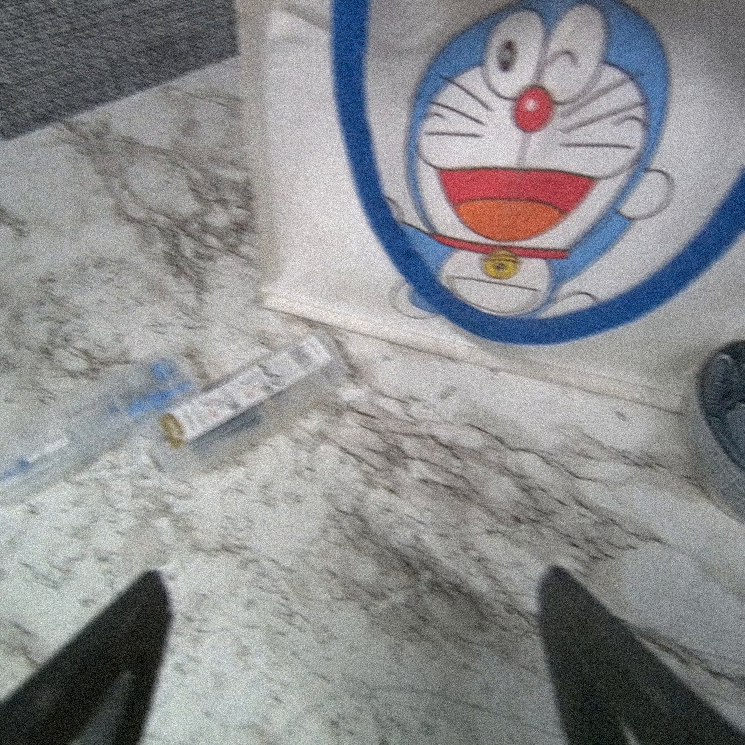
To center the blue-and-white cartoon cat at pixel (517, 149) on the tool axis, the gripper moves 0.075 meters to the right and 0.083 meters up.
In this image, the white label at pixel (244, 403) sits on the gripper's left.
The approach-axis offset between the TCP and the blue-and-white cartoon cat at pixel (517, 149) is 0.154 meters.
